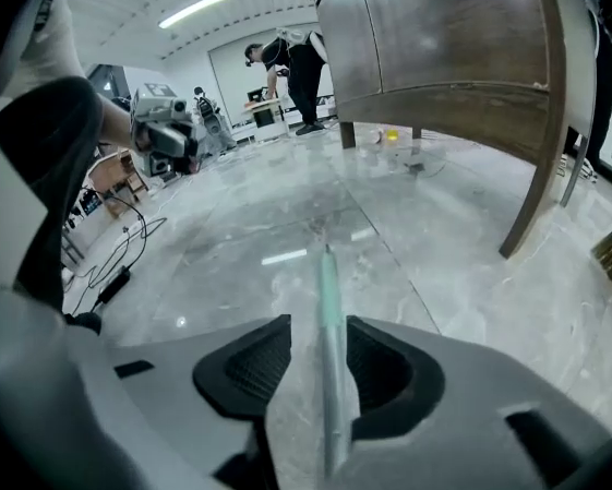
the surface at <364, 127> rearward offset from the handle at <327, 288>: 1055 mm
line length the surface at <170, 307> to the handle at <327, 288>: 267 mm
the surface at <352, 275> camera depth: 206 mm
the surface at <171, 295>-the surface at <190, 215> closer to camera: The surface at <171, 295>
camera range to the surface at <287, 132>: 1758 mm
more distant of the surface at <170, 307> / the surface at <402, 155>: The surface at <402, 155>
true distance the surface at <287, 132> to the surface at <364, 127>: 965 mm
